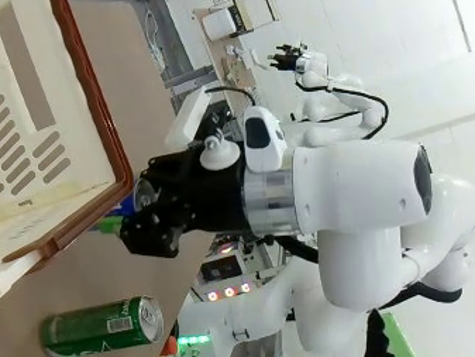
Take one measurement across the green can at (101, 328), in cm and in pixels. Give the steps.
Actual span ≈ 4.7 cm
Endpoints: (97, 308), (106, 351)
Span in the image = √((106 - 97)² + (351 - 308)²) = 44 px
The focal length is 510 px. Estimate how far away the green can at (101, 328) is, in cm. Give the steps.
Depth = focal length · actual span / span in the image = 510 · 4.7 / 44 = 54.5 cm
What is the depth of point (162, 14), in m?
4.233
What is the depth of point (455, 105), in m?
3.908
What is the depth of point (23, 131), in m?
0.408
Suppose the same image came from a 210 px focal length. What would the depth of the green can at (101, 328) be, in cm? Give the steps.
Depth = focal length · actual span / span in the image = 210 · 4.7 / 44 = 22.4 cm
